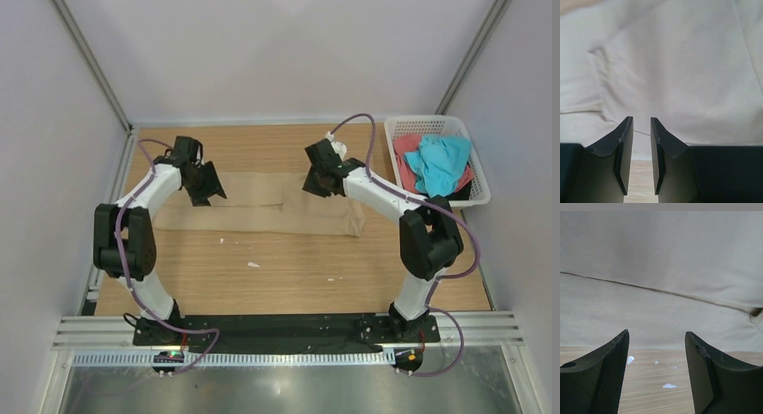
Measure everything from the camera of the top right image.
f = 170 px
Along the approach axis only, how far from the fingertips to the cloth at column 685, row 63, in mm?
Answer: 84 mm.
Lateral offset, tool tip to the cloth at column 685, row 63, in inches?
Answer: For the cloth at column 685, row 63: 2.1 in right.
